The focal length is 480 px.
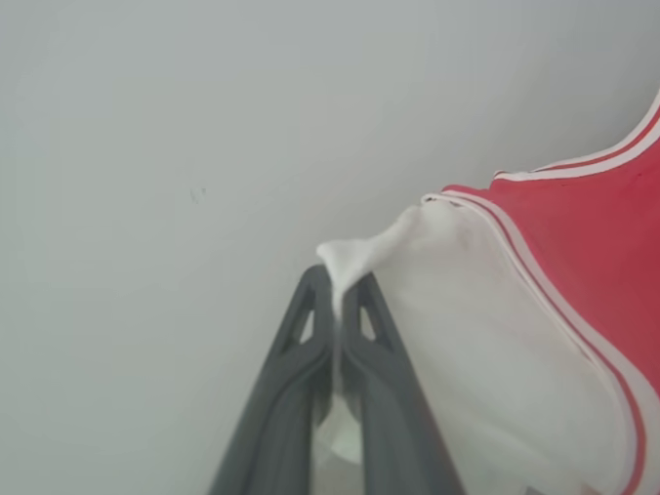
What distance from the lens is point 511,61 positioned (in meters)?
0.514

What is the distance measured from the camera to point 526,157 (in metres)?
0.580

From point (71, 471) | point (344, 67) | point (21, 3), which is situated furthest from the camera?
point (71, 471)

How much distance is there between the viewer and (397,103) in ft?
1.616

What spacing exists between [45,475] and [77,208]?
1.083 feet

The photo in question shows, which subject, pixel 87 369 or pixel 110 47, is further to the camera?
pixel 87 369

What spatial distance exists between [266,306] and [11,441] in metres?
0.303

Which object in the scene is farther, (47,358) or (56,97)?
(47,358)

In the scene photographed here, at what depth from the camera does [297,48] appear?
1.436 ft

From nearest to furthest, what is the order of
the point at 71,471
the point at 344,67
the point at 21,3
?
the point at 21,3 → the point at 344,67 → the point at 71,471

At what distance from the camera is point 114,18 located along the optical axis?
38.3 centimetres

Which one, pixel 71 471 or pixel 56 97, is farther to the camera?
pixel 71 471

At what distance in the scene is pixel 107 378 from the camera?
20.50 inches

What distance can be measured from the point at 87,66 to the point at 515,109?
44.0cm

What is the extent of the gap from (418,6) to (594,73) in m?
0.260

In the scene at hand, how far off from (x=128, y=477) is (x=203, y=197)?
1.226ft

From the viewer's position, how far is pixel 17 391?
0.492 m

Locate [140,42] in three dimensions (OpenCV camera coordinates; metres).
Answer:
(-0.156, -0.169, 0.397)

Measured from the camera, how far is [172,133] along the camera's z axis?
0.435 meters

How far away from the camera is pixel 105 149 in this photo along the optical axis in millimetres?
424

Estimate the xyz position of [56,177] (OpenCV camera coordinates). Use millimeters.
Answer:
(-236, -61, 420)

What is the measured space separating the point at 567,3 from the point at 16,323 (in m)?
0.660

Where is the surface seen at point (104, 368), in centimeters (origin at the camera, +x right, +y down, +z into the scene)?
(-23.7, 12.8, 51.4)
